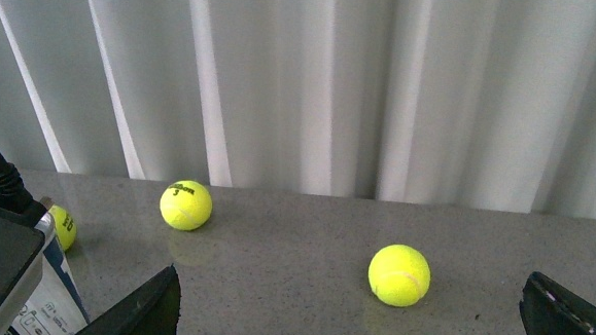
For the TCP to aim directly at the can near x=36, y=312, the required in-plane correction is 16.5 centimeters to the left and 10.8 centimeters down.
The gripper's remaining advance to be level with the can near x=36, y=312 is 8.9 centimeters.
